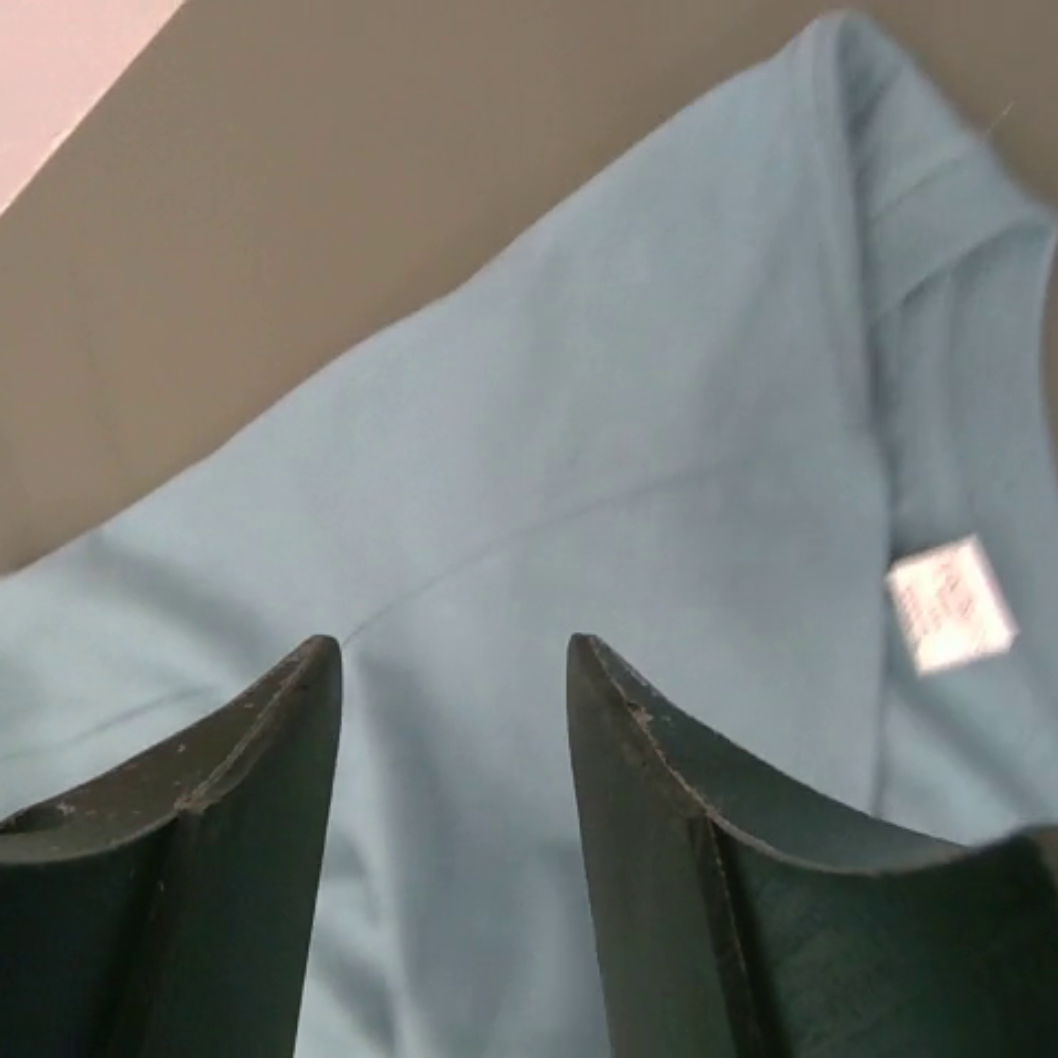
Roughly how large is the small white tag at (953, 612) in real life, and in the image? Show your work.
Physical span: about 2.7 cm
Opposite edges: (932, 549), (970, 659)
Span in the image = sqrt((970 - 932)^2 + (659 - 549)^2) = 116 px
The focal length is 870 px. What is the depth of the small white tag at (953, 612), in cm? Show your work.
Distance = focal length * physical span / span in the image = 870 * 2.7 / 116 = 20.2 cm
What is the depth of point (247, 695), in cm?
11.3
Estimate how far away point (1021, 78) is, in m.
0.196
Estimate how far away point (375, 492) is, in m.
0.301
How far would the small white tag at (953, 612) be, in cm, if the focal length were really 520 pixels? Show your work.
Distance = focal length * physical span / span in the image = 520 * 2.7 / 116 = 12.1 cm
